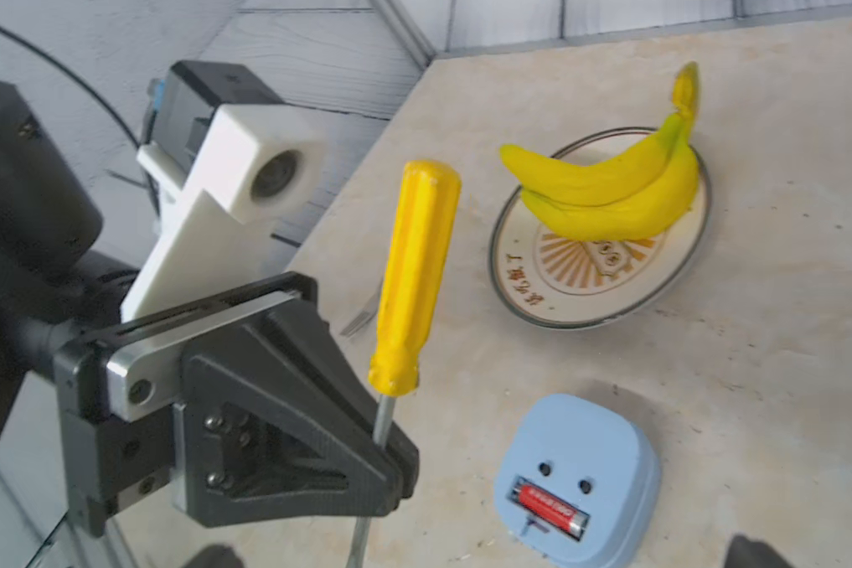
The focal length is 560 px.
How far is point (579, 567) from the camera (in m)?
0.315
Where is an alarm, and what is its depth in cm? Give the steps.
Pixel: (598, 462)
Endpoints: (507, 452), (649, 520)
Apparent span = √((649 − 507)² + (520 − 452)²) = 157 px
Actual span ≈ 9.4 cm
Distance = focal length × actual span ÷ apparent span = 560 × 9.4 ÷ 157 = 33.5 cm
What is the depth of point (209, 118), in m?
0.169
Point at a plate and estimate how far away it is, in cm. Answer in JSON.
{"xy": [514, 272], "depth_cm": 49.0}
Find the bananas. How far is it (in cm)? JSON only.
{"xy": [615, 194], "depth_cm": 43.1}
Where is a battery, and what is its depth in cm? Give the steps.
Pixel: (549, 511)
Endpoints: (514, 490), (585, 529)
Apparent span = √((585 − 514)² + (529 − 490)²) = 81 px
Actual span ≈ 4.9 cm
Distance = focal length × actual span ÷ apparent span = 560 × 4.9 ÷ 81 = 33.9 cm
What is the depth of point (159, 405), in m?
0.174
